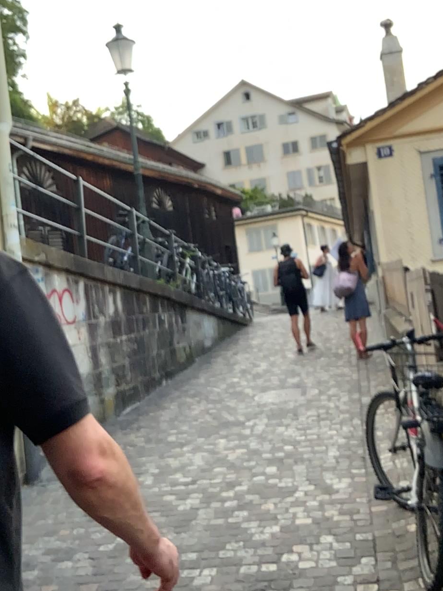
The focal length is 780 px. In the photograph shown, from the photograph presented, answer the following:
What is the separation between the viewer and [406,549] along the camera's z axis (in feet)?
12.5

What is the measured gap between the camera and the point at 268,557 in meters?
3.98

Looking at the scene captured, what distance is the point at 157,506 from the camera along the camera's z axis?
4.95 metres

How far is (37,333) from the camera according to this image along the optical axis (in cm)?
112

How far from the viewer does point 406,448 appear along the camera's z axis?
436cm

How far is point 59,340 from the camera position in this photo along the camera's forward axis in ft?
3.76

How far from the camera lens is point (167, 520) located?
4698 millimetres

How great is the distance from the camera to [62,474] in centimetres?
119
